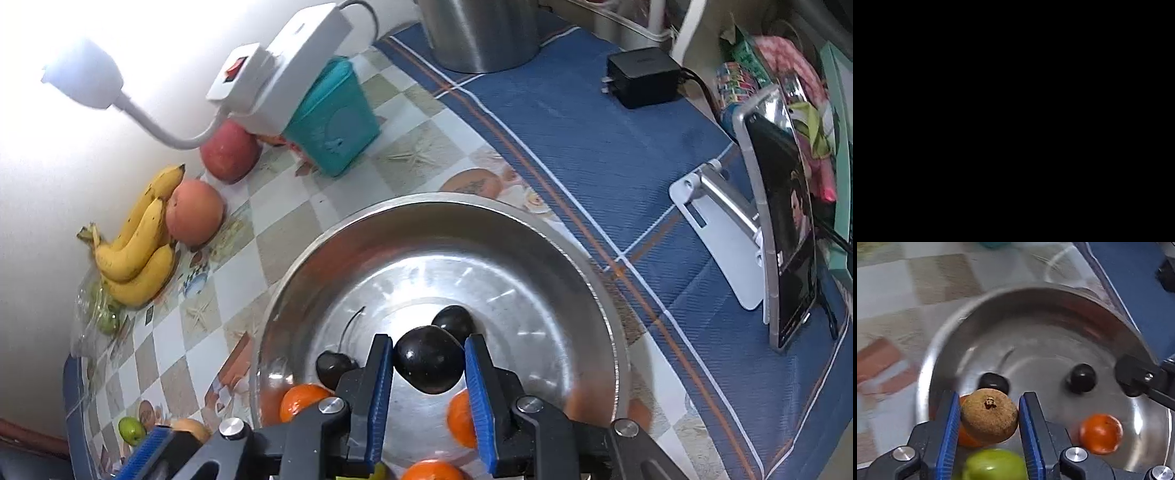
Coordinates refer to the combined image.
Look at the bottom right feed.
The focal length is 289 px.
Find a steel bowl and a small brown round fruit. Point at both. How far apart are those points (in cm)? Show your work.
Steel bowl: pixel (1145, 350), depth ≈ 25.9 cm
Small brown round fruit: pixel (989, 414), depth ≈ 11.6 cm
Gap in the image plane ≈ 16.1 cm
Depth gap = 25.9 - 11.6 = 14.3 cm
Distance = √(gap in the image plane² + depth gap²) = √(16.1² + 14.3²) = 21.5 cm
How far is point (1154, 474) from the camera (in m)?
0.06
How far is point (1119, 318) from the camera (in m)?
0.27
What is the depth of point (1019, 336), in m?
0.27
